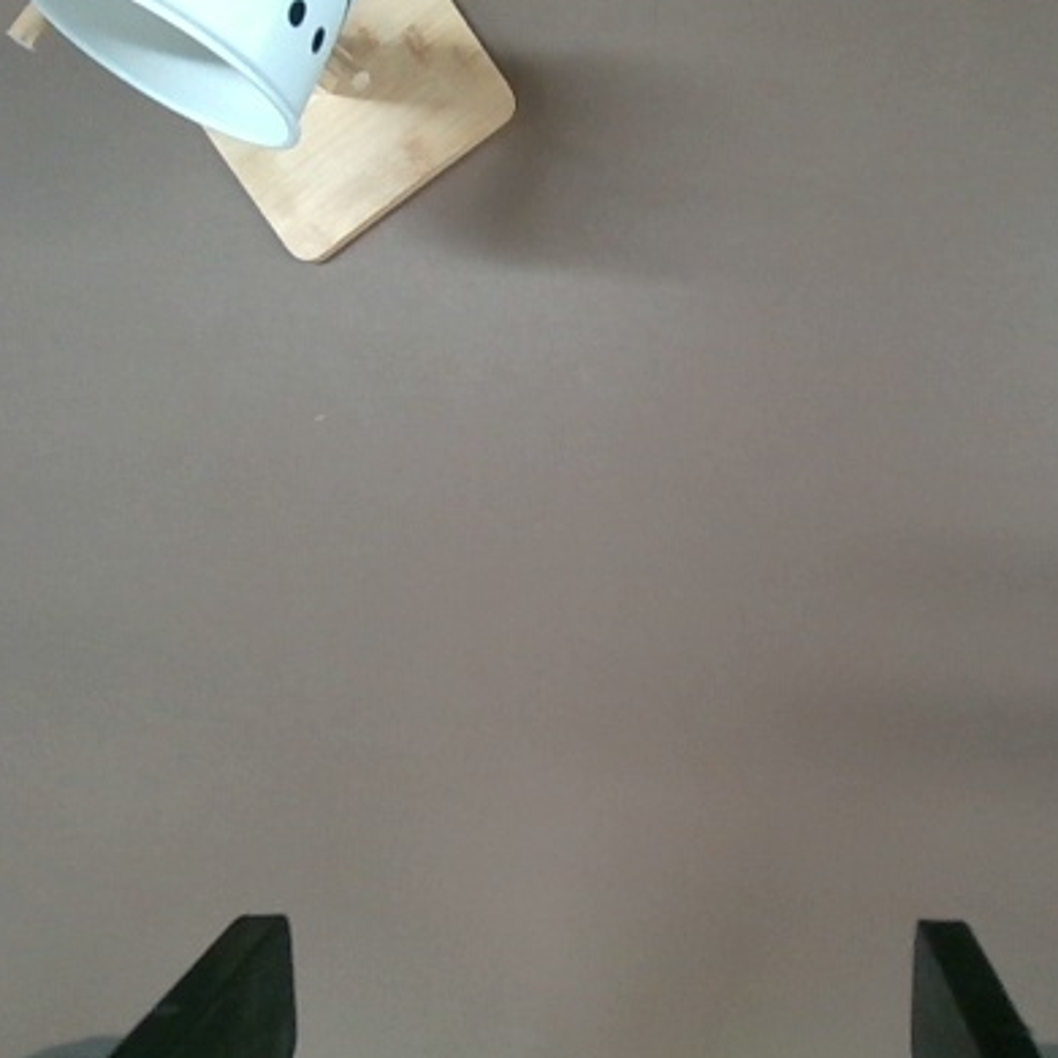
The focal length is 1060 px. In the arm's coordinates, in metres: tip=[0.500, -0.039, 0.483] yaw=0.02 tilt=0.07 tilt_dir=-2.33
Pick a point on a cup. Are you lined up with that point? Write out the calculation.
Cup: at (218, 12)
Where the gripper would land: (696, 567)
Gap right in the image ≈ -0.142 m
Gap up in the image ≈ 0.221 m
Image right, in the arm's axes = (cos(yaw), sin(yaw)) = (cos(0.02), sin(0.02)) = (1.000, 0.020)
Image up, in the arm's axes = (-sin(yaw), cos(yaw)) = (-0.020, 1.000)
Move = gap right × image right + gap up × image up = -0.142 × (1.000, 0.020) + 0.221 × (-0.020, 1.000) = (-0.146, 0.218) m
New position = tip + move = (0.500, -0.039) + (-0.146, 0.218) = (0.354, 0.179) m
Distance to move = √((-0.146)² + 0.218²) = 0.262 m
Lined up (within 0.02 m)? 0.262 ≥ 0.02, so no
